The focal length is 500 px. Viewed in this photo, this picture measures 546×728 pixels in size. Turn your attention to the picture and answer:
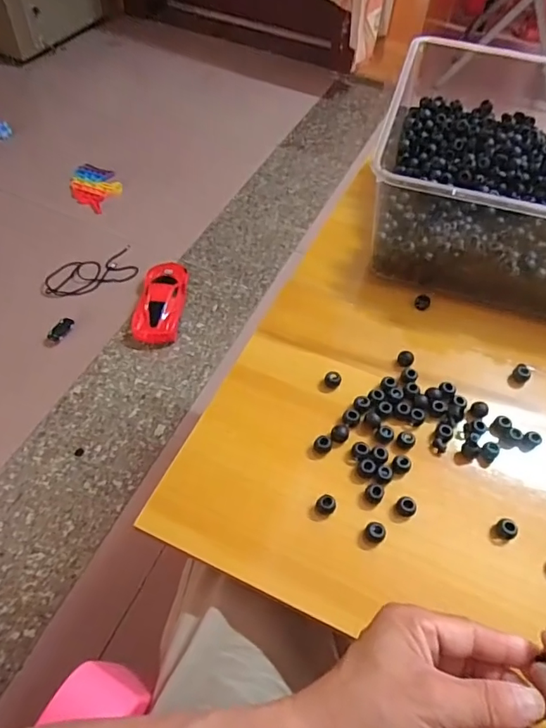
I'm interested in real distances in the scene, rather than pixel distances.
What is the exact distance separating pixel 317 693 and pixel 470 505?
8.44 inches

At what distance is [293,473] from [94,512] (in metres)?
0.61

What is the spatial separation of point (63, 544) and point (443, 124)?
865 mm

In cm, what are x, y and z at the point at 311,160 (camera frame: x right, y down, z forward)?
(12.5, -65.1, 159.6)

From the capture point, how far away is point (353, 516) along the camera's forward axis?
400 millimetres

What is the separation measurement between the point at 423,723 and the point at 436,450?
22.9 centimetres

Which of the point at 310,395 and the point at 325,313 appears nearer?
the point at 310,395

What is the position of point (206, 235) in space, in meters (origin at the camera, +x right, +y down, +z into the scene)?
(-0.182, -0.353, 1.368)

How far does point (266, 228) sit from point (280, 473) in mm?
1070

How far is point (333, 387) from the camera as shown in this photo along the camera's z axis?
1.539ft

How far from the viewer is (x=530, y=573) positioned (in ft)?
1.25

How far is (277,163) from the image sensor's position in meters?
1.56

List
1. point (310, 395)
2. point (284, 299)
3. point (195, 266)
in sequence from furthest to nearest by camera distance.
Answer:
point (195, 266)
point (284, 299)
point (310, 395)

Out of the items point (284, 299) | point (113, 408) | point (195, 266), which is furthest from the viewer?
point (195, 266)

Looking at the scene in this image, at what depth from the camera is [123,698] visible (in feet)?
1.14

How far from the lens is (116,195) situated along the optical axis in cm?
145.8

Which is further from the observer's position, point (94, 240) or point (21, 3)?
point (21, 3)

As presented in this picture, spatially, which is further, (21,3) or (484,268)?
(21,3)

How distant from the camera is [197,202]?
1518 mm

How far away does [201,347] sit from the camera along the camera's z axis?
1.13m

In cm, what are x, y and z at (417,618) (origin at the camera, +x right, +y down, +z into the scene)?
(8.4, 14.7, 28.9)

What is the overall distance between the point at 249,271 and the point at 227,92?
913 mm

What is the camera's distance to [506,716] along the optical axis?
25.5 cm
